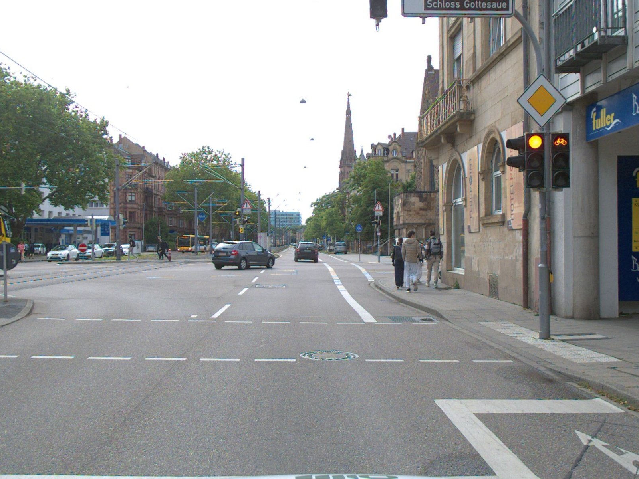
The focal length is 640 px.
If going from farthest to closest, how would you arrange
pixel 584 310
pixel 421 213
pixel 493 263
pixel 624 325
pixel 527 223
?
pixel 421 213, pixel 493 263, pixel 527 223, pixel 584 310, pixel 624 325

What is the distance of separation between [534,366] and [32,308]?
1002cm

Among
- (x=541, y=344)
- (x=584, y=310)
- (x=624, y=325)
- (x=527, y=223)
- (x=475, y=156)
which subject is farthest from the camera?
(x=475, y=156)

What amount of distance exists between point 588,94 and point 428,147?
10.6 meters

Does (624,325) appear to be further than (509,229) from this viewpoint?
No

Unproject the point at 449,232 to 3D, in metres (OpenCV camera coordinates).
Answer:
(4.24, -0.23, 21.15)

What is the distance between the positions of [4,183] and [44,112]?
10.2 m

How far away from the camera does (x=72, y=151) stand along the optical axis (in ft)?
232

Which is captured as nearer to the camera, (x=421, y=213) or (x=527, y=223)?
(x=527, y=223)

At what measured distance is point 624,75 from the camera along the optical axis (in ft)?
36.1

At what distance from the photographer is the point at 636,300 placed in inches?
503

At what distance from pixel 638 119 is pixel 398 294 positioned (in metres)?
9.77

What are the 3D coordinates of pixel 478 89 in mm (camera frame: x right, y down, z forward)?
(4272, -3838, 17365)

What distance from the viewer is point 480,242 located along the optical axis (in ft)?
56.9

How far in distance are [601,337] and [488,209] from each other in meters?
7.16

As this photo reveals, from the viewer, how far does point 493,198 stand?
16.8 m

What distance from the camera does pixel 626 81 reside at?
454 inches

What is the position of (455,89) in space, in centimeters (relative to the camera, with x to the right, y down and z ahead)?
(377, -397, 1788)

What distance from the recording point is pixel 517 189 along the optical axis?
47.0ft

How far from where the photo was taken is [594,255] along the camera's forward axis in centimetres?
1217

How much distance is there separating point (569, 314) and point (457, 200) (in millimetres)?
8621

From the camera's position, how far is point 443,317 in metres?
13.1

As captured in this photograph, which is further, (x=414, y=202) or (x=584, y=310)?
(x=414, y=202)
